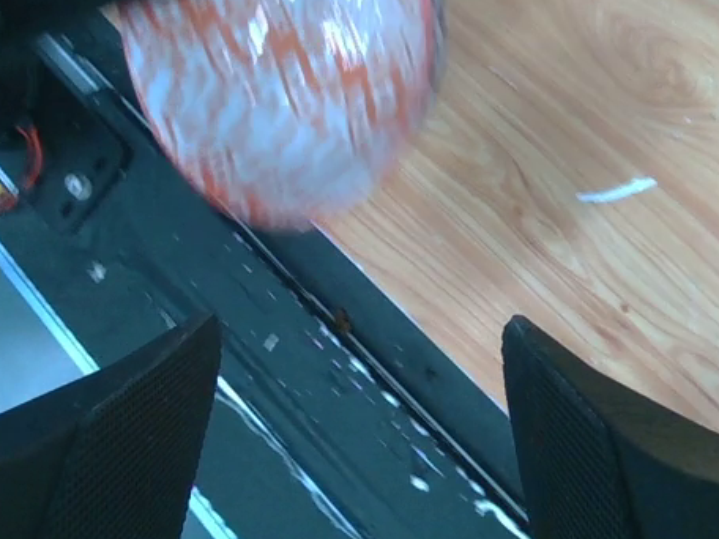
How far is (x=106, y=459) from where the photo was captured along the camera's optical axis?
92 millimetres

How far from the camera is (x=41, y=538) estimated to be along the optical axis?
2.97 inches

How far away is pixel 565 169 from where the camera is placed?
308 millimetres

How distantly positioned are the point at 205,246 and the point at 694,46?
26.4 centimetres

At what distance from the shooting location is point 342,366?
0.349m

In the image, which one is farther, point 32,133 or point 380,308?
point 32,133

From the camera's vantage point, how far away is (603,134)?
0.302m

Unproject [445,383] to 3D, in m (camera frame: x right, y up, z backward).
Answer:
(0.042, -0.055, -0.330)

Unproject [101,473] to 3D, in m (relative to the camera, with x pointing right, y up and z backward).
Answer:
(-0.033, -0.026, -0.091)

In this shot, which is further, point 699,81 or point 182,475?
point 699,81

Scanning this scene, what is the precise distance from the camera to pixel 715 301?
0.285m

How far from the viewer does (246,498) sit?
36.5cm

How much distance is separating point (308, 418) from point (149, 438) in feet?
0.831

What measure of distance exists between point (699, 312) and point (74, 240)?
340 millimetres

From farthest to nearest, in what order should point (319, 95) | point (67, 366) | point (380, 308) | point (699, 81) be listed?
point (67, 366) → point (380, 308) → point (699, 81) → point (319, 95)

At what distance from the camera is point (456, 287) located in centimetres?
32.7

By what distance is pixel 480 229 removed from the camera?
323 mm

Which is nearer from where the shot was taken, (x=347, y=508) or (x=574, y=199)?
(x=574, y=199)

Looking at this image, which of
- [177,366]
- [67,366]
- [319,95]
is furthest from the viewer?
[67,366]

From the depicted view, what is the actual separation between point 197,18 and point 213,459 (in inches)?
9.45

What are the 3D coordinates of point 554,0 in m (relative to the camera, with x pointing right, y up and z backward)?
(0.092, 0.127, -0.310)

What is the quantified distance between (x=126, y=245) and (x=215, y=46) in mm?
204

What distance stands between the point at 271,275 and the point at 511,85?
0.157 m
